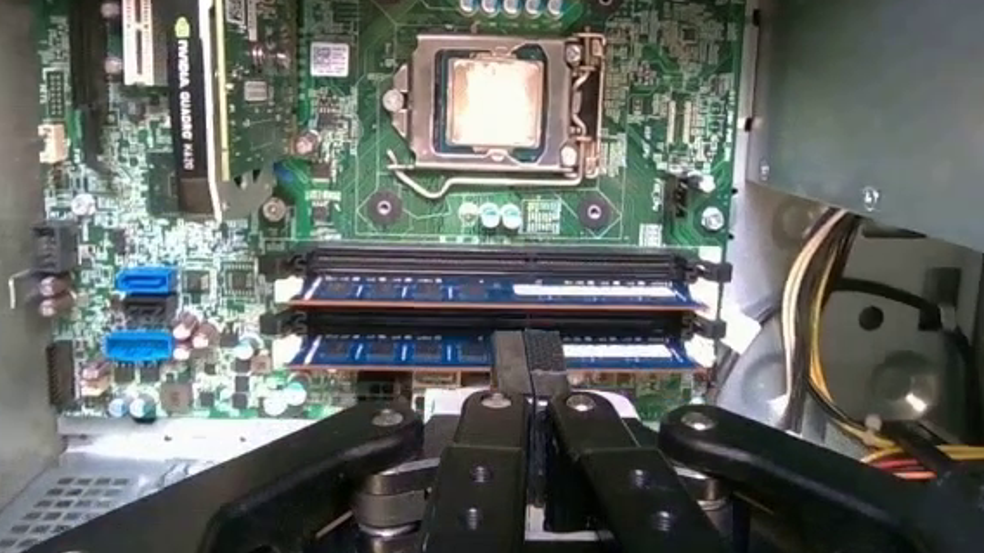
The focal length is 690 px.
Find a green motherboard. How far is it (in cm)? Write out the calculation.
Position in the image: (456, 21)
Edge pixels: (42, 85), (735, 85)
Span in the image = 735 − 42 = 693 px
Real span ≈ 24.2 cm
Distance = focal length × real span / span in the image = 690 × 24.2 / 693 = 24.1 cm
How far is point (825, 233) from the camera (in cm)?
24.0
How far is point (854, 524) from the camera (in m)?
0.09
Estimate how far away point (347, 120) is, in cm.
24.0
